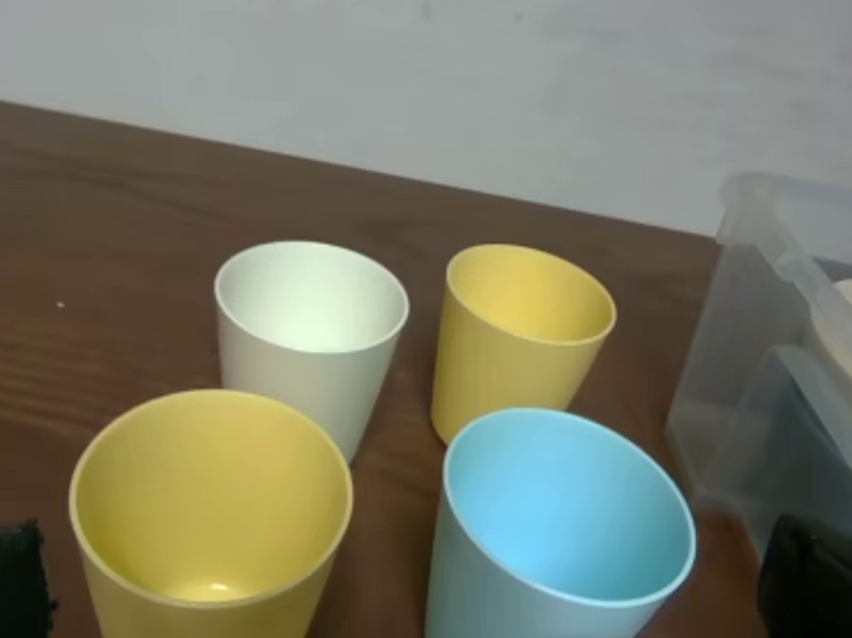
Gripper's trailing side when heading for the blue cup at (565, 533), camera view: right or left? Left.
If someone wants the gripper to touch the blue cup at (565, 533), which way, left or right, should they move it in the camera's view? Right.
